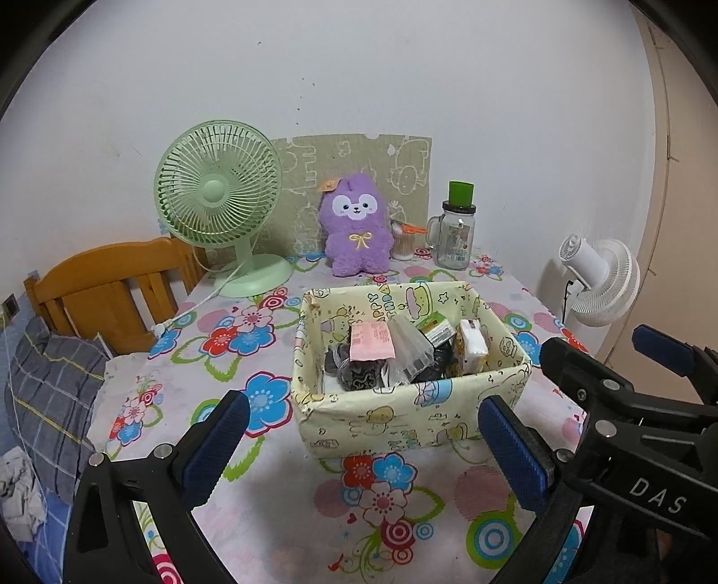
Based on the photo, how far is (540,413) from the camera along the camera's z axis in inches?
10.33

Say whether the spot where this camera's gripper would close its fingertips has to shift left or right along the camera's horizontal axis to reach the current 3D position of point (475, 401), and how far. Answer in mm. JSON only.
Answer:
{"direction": "right", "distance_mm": 91}

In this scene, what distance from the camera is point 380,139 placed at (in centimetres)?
52.9

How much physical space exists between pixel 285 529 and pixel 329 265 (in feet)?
1.68

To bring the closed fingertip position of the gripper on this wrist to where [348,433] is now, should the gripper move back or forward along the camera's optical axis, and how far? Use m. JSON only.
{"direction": "forward", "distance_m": 0.073}

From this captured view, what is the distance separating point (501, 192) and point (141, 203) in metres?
0.94

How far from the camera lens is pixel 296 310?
451 mm

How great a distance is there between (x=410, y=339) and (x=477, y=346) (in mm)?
66

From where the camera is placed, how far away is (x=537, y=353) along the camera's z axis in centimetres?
34.8

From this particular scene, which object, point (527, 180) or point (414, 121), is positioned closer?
point (414, 121)

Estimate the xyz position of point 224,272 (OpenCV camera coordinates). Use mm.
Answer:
(-296, -90, 540)

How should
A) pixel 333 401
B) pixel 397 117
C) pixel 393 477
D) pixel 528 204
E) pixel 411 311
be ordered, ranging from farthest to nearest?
pixel 528 204
pixel 397 117
pixel 411 311
pixel 393 477
pixel 333 401

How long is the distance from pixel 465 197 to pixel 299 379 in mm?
483

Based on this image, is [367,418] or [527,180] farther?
[527,180]

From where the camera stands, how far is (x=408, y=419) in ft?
0.65

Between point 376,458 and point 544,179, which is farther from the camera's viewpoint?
point 544,179

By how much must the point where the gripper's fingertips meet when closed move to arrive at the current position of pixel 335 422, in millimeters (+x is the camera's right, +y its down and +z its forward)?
(-19, 45, 61)

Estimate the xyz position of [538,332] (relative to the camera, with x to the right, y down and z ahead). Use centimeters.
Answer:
(29.0, 3.1, 38.8)

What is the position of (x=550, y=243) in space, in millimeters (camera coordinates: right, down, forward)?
(609, -228, 719)

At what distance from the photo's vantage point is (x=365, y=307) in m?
0.32

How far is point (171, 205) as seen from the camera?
0.34 meters

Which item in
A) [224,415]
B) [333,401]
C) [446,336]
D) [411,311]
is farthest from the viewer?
[411,311]

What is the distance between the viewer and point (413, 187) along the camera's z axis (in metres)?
0.60

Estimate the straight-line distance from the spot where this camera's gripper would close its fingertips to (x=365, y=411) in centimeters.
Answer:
6.1

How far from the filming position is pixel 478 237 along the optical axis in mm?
687

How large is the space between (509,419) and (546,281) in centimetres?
93.6

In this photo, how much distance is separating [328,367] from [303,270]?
0.34 metres
